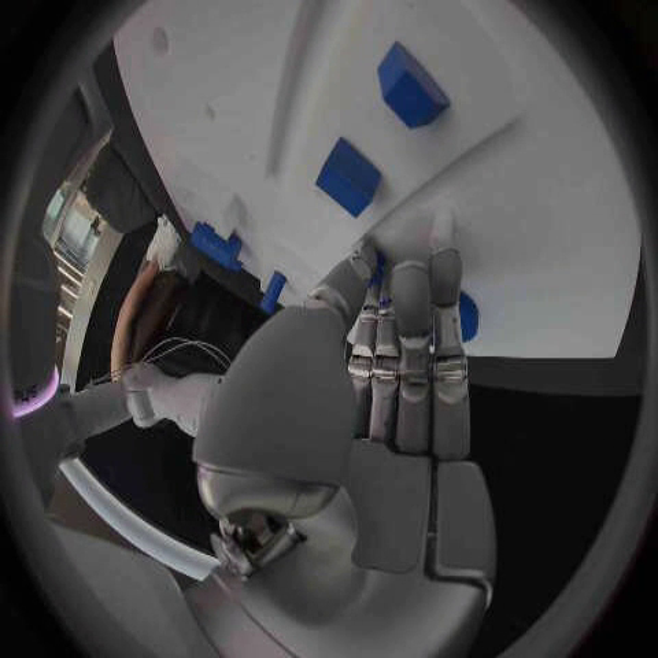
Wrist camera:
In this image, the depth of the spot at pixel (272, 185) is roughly 104 millimetres.
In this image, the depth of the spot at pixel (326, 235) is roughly 119 millimetres.
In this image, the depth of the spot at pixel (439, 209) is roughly 70 millimetres.
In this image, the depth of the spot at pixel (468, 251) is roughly 79 millimetres.
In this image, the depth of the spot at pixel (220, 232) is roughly 167 millimetres.
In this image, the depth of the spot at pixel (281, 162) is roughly 88 millimetres.
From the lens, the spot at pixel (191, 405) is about 261 millimetres away.
